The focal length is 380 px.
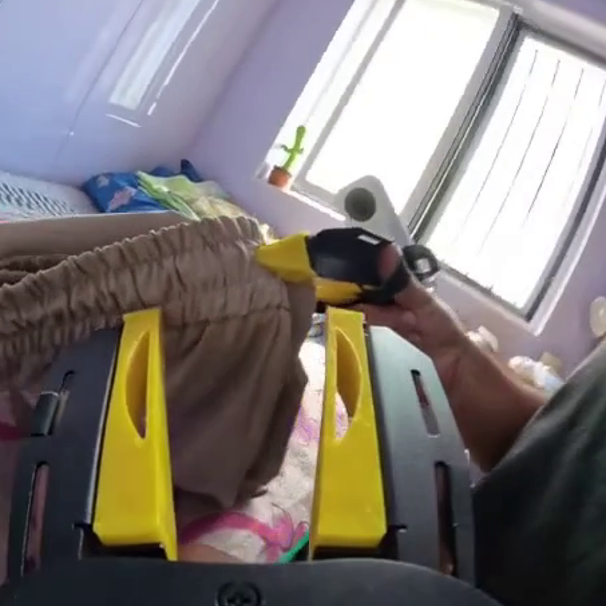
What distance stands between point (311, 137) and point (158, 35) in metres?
1.015

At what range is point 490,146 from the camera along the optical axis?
1.774 m

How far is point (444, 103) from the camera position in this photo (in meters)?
1.777

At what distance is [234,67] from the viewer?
83.13 inches

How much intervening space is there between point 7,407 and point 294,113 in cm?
209.3

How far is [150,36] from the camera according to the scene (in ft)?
5.134

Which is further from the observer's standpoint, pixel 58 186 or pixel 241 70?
pixel 241 70

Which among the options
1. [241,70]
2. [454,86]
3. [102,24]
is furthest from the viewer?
[241,70]

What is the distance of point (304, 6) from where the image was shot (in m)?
1.986

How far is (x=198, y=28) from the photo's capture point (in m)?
1.756

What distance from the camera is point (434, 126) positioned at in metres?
1.799

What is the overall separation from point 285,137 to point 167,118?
69.7 centimetres

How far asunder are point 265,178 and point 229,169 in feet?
0.776

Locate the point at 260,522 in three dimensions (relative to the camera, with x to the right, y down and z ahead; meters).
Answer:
(-0.046, 0.269, 0.414)

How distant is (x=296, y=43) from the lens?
199.8 centimetres

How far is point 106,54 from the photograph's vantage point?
1435 mm

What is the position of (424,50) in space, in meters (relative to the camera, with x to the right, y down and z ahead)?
(0.726, -1.404, 1.807)

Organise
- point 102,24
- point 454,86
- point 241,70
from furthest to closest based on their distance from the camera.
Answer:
point 241,70 → point 454,86 → point 102,24

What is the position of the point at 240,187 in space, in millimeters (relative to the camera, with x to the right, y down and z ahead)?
(-346, -656, 2060)

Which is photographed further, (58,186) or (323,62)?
(323,62)

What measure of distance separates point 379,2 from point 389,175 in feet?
3.987

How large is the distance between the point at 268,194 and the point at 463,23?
1546 mm

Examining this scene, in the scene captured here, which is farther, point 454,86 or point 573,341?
point 454,86
